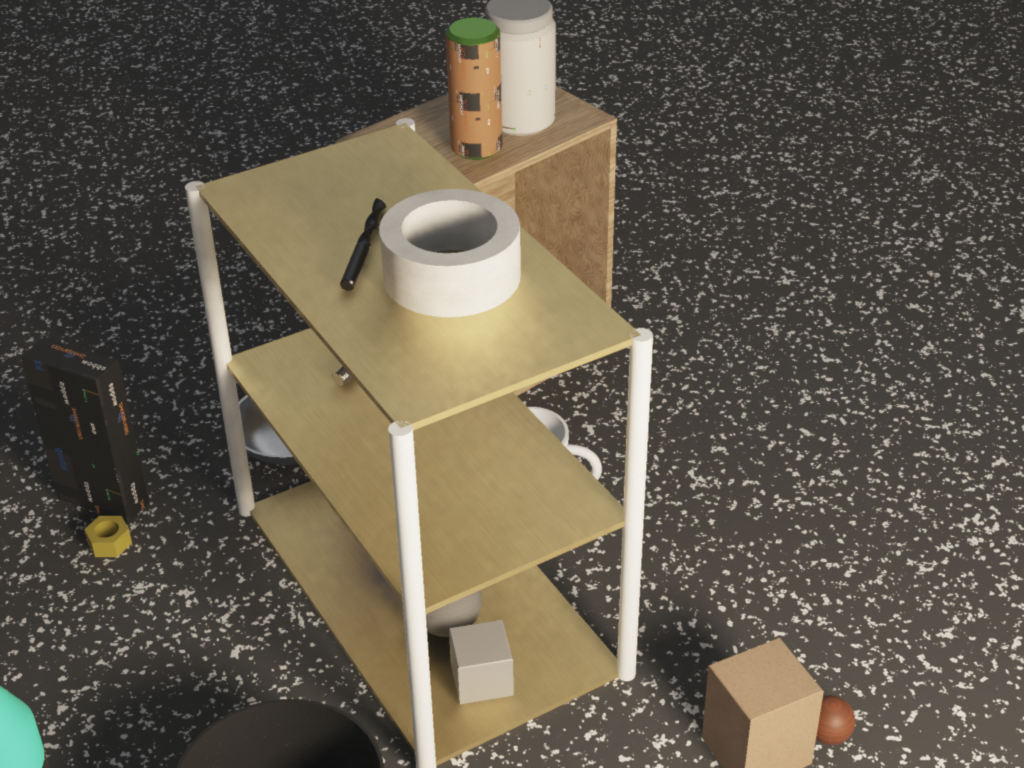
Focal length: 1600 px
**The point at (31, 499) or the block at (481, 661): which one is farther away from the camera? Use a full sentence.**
Seen from the camera, of the point at (31, 499) and the block at (481, 661) the further one is the point at (31, 499).

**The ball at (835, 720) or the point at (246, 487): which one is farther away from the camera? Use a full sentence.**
Seen from the camera, of the ball at (835, 720) and the point at (246, 487) the further one is the point at (246, 487).

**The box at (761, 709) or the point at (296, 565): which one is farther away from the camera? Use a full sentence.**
Seen from the camera, of the box at (761, 709) and the point at (296, 565) the further one is the point at (296, 565).

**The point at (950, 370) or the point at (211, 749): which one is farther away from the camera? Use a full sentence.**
Seen from the camera, of the point at (950, 370) and the point at (211, 749) the further one is the point at (950, 370).

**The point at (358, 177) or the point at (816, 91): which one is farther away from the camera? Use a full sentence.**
Seen from the camera, of the point at (358, 177) and the point at (816, 91) the further one is the point at (816, 91).

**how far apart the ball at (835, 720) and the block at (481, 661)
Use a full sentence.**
In the real scene, the ball at (835, 720) and the block at (481, 661) are separated by 31 centimetres, point to point.

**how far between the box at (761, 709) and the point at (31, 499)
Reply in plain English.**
Straight-line distance, the box at (761, 709) to the point at (31, 499): 80 centimetres.

